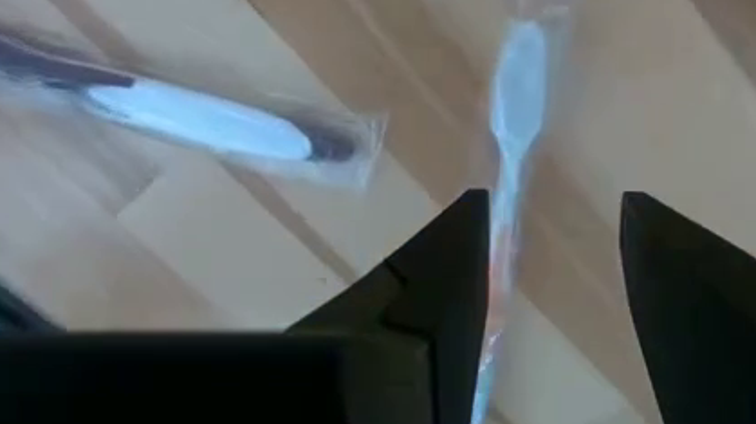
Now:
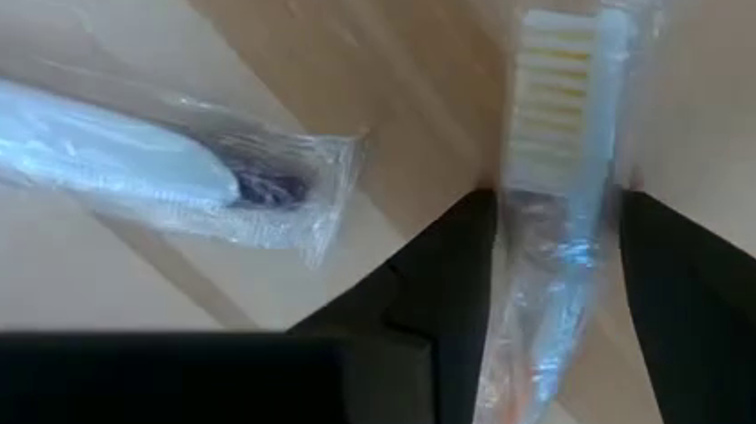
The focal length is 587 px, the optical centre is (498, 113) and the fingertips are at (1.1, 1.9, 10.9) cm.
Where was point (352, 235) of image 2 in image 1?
[382, 175]
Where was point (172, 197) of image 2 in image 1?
[271, 154]
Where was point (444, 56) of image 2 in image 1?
[433, 66]
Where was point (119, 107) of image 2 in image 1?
[239, 99]
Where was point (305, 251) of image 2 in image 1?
[354, 186]
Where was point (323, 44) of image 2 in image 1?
[361, 61]
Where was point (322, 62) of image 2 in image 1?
[360, 72]
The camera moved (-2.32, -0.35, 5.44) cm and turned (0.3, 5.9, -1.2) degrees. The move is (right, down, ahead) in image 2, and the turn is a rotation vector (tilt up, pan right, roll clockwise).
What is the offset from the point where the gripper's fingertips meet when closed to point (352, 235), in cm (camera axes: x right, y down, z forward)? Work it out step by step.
In image 1: (382, 175)
Lens distortion: small
With the camera's turn undone = (382, 175) rotated by (-0.3, -5.9, 1.2) degrees = (316, 177)
Shift in y = 177 - 235 = -58 px
Pixels from centre = 177 - 113 = 64 px
Depth = (focal length * move down - pixels from centre * move ahead) / shift = (587 * (-0.35) - 64 * 5.44) / (-58) = (-205.45 - 348.16) / (-58) = -553.61 / (-58) = 9.5 cm
Right of the camera = (x - centre x) * depth / focal length = (352 - 498) * 9.5 / 587 = -2.4 cm
Down from the camera = (y - centre y) * depth / focal length = (235 - 113) * 9.5 / 587 = 2.0 cm
From the fingertips = (right, down, depth) - fingertips = (-2.4, 2.0, 9.5) - (1.1, 1.9, 10.9) = (-3.5, 0.1, -1.4) cm
Would closing now pinch that exact spot? maybe
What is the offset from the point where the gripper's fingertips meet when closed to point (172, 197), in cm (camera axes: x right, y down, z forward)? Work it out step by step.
In image 1: (271, 154)
Lens distortion: small
With the camera's turn undone = (271, 154) rotated by (-0.3, -5.9, 1.2) degrees = (197, 153)
Shift in y = 153 - 197 = -44 px
Pixels from centre = 153 - 113 = 40 px
Depth = (focal length * move down - pixels from centre * move ahead) / shift = (587 * (-0.35) - 40 * 5.44) / (-44) = (-205.45 - 217.6) / (-44) = -423.05 / (-44) = 9.6 cm
Right of the camera = (x - centre x) * depth / focal length = (172 - 498) * 9.6 / 587 = -5.3 cm
Down from the camera = (y - centre y) * depth / focal length = (197 - 113) * 9.6 / 587 = 1.4 cm
From the fingertips = (right, down, depth) - fingertips = (-5.3, 1.4, 9.6) - (1.1, 1.9, 10.9) = (-6.4, -0.5, -1.3) cm
Would closing now pinch that exact spot? no
